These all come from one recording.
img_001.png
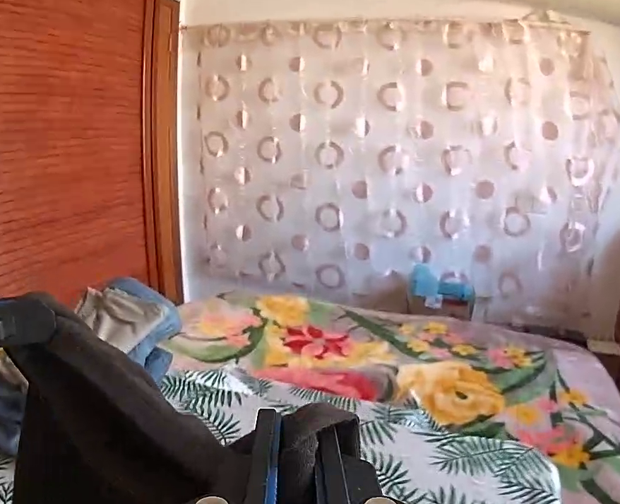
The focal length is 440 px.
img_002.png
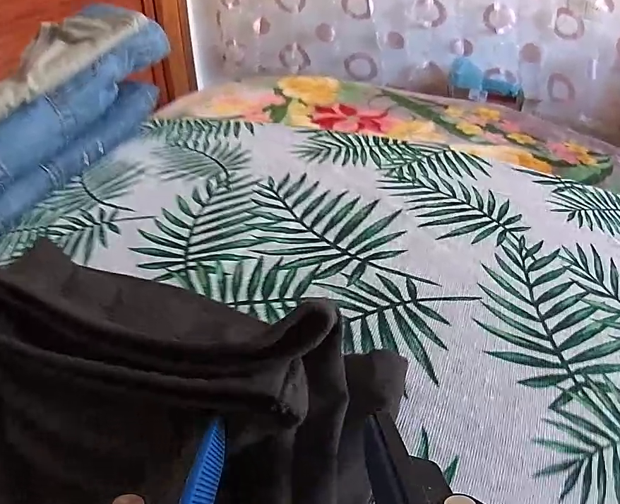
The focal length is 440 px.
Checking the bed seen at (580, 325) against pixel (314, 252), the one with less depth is the bed seen at (580, 325).
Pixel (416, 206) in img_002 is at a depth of 27 cm.
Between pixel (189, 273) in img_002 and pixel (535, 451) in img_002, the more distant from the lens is pixel (189, 273) in img_002.
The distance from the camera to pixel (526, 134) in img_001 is 182 cm.
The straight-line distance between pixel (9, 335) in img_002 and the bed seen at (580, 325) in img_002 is 25 cm.
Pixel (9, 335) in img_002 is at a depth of 14 cm.
